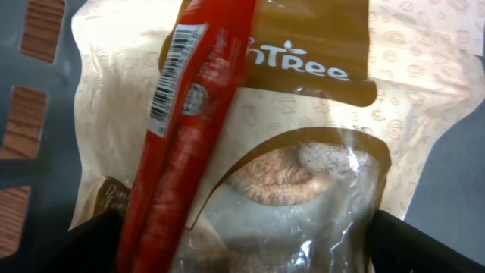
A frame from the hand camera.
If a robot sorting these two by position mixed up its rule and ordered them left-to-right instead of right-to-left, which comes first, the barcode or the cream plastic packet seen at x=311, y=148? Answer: the barcode
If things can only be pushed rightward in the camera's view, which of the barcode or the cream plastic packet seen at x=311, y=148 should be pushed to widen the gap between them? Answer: the cream plastic packet
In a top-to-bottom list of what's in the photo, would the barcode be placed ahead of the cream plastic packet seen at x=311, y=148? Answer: yes
